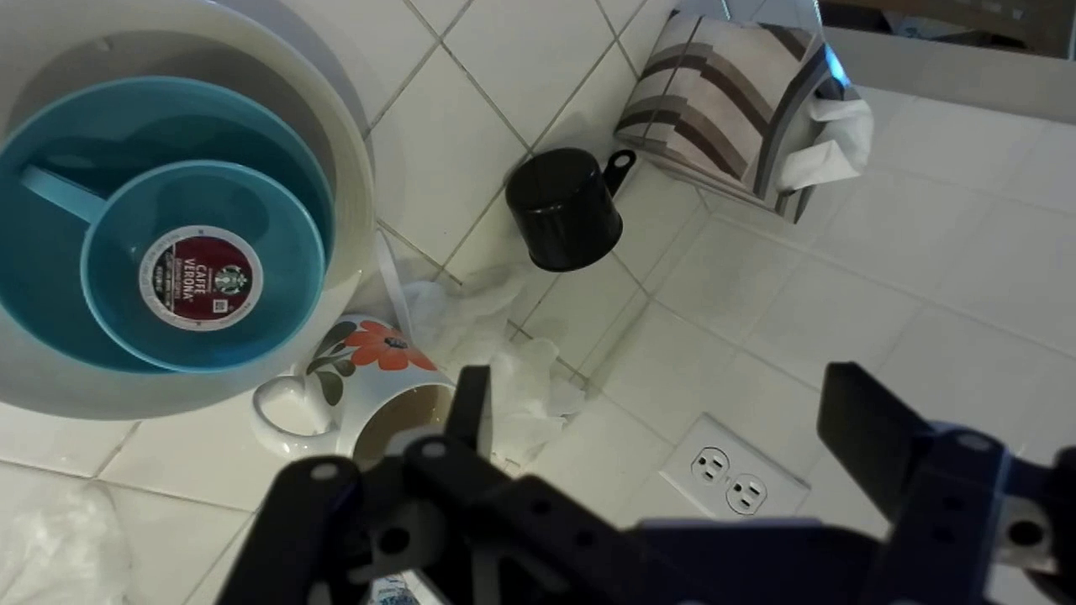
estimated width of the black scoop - 82 millimeters.
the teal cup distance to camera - 316 millimeters.
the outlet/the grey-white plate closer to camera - The grey-white plate.
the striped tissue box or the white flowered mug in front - The white flowered mug.
